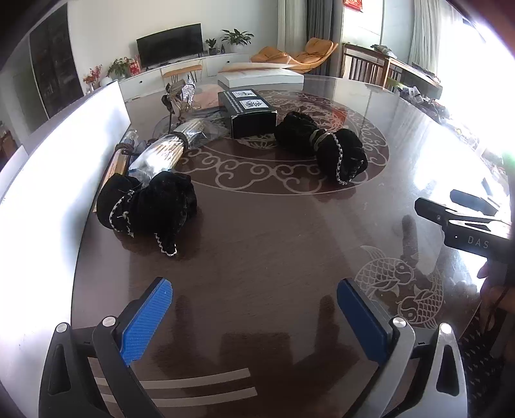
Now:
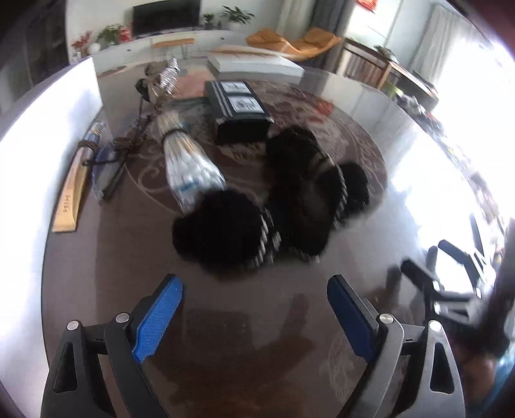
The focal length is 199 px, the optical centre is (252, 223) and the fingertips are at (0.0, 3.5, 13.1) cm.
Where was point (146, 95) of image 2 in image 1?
[171, 107]
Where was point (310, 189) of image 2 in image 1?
[313, 158]
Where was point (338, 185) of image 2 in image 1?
[334, 147]
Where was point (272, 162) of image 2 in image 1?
[281, 143]
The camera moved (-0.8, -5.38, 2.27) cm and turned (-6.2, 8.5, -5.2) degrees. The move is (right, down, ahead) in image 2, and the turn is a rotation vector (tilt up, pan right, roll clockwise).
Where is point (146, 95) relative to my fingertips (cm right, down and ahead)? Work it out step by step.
In image 1: (171, 107)
Lens distortion: large, but it has little effect on this depth
Without the rotation = (171, 107) rotated by (6.2, -8.5, 5.2) degrees = (140, 56)
Shift in y = 56 - 95 = -39 px
Pixels from centre = 56 - 223 = -167 px
Depth = (focal length · move down - pixels from centre · move ahead) / shift = (199 · (-5.38) - (-167) · 2.27) / (-39) = (-1070.62 - (-379.09)) / (-39) = -691.53 / (-39) = 17.7 cm
Right of the camera ≈ -12.7 cm
Down from the camera ≈ -15.5 cm
Offset = (right, down, depth) - fingertips = (-12.7, -15.5, 17.7) - (0.0, 3.5, 13.1) = (-12.7, -19.0, 4.6) cm
Would closing now pinch that exact spot? no
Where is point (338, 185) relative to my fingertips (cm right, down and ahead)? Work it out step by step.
In image 1: (334, 147)
Lens distortion: too large to triangulate
Depth by eye ≈ 14.5 cm
Right of the camera ≈ 6.8 cm
Down from the camera ≈ -3.1 cm
Offset = (right, down, depth) - fingertips = (6.8, -3.1, 14.5) - (0.0, 3.5, 13.1) = (6.8, -6.6, 1.4) cm
Would closing now pinch that exact spot? no
